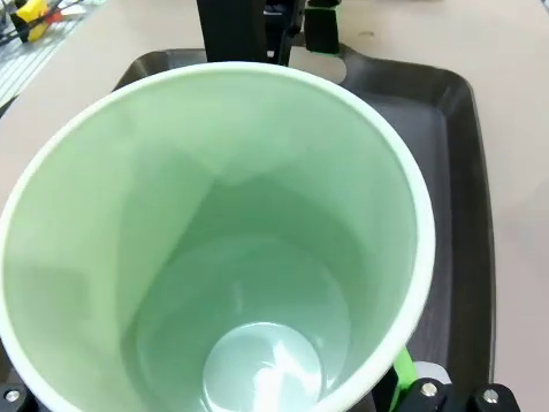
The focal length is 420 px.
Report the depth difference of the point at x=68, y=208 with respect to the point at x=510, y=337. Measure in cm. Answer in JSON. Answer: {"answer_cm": -10.7}
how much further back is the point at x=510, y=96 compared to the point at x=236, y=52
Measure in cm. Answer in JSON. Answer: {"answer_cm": 14.9}
